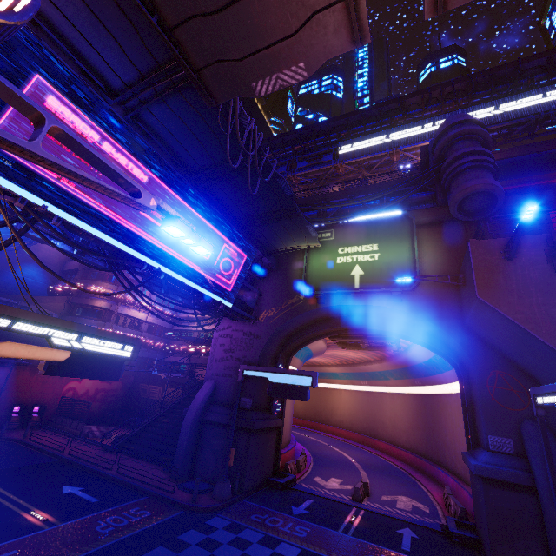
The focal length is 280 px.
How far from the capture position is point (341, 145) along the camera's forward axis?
44031 mm

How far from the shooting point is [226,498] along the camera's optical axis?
51.1 ft

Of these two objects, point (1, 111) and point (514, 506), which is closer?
point (1, 111)

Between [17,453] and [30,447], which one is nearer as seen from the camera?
[17,453]

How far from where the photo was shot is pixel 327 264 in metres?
20.3

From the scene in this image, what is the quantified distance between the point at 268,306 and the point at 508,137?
3756cm

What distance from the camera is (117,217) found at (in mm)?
11367

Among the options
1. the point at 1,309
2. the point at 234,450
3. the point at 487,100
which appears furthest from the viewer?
the point at 487,100

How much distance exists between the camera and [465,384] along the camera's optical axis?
1678 centimetres

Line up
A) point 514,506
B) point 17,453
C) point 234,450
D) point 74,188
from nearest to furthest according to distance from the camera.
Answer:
point 74,188, point 514,506, point 234,450, point 17,453

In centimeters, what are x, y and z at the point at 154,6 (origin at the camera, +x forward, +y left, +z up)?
(547, 244, 534)

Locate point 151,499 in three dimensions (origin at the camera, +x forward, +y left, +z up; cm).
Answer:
(1484, 675, -1185)

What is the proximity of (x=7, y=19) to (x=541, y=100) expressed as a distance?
1948 inches

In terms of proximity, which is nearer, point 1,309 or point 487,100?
point 1,309

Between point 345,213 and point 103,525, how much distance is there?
23077 mm

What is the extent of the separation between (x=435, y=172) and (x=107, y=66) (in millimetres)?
18896

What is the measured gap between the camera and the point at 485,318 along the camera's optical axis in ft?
42.0

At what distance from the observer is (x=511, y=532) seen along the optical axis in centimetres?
1180

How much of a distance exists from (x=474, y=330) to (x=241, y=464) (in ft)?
52.4

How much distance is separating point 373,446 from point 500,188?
38.0 m

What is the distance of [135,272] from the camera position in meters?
14.5

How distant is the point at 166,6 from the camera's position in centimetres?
545

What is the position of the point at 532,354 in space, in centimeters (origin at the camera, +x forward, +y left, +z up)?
(1182, -1084, -327)
